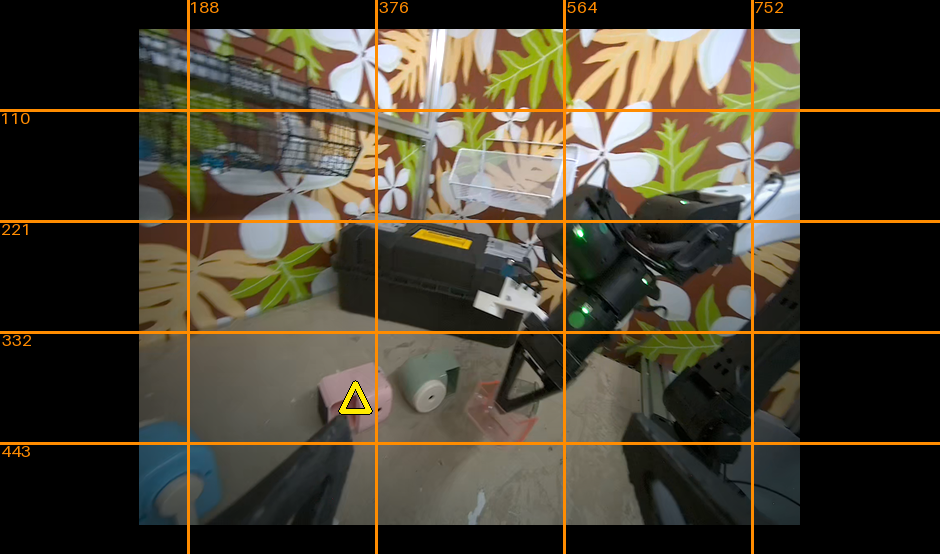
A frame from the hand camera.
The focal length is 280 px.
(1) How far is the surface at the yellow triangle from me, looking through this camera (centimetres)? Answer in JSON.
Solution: {"answer_cm": 35.8}
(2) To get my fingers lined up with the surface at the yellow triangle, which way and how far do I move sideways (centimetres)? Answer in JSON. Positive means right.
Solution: {"right_cm": -17.5}
